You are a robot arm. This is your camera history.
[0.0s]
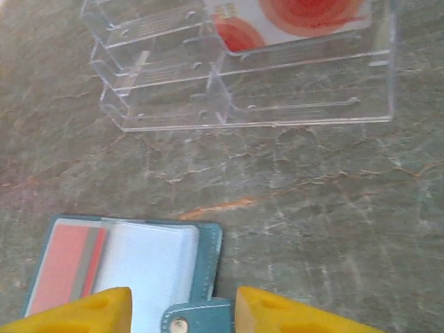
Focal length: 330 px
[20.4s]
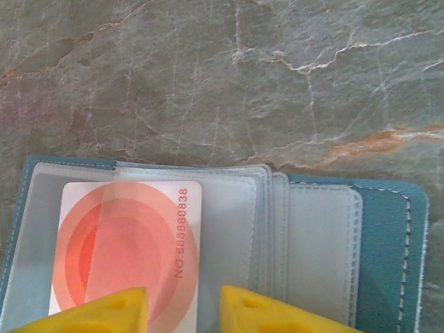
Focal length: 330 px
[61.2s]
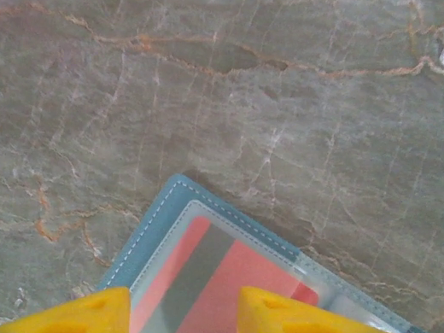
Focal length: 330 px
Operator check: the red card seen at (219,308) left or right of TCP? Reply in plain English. Relative to my fingers, the red card seen at (219,308) is on my right.
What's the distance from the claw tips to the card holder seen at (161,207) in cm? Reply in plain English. The card holder seen at (161,207) lies roughly 5.3 cm from the fingertips.
